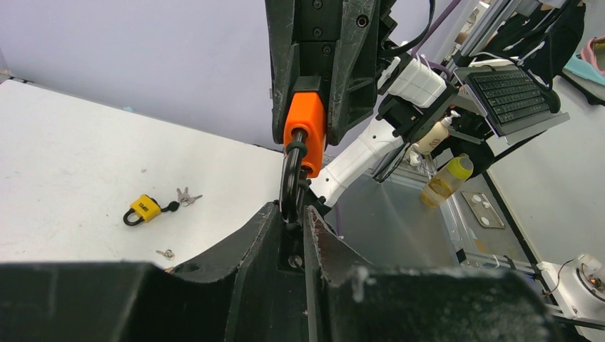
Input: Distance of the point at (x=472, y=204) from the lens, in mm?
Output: ~2455 mm
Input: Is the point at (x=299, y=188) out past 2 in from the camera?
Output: Yes
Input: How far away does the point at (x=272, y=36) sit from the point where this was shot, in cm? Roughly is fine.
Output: ~19 cm
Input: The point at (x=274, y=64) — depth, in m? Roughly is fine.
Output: ~0.19 m
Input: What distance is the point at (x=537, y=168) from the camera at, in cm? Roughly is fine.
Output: ~232 cm
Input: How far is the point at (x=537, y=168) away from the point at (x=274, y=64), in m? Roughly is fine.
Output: ~2.80 m
